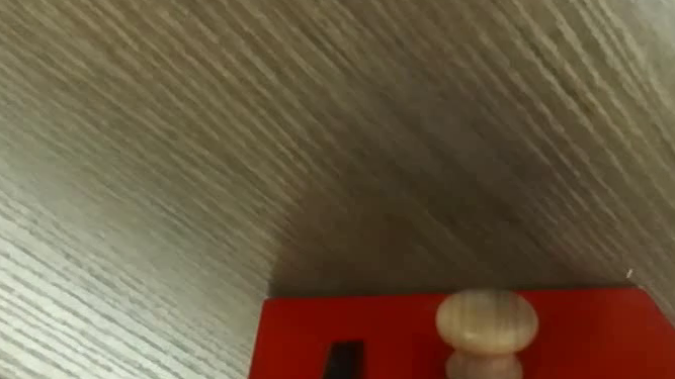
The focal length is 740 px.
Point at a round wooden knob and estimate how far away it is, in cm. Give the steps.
Location: (487, 319)
Edges: (447, 343), (529, 343)
Size in the image = 529 − 447 = 82 px
Actual size ≈ 2.0 cm
Distance = focal length × actual size ÷ size in the image = 740 × 2.0 ÷ 82 = 18.0 cm
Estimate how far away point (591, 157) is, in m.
0.210
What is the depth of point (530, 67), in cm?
19.6
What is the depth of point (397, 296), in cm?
22.6
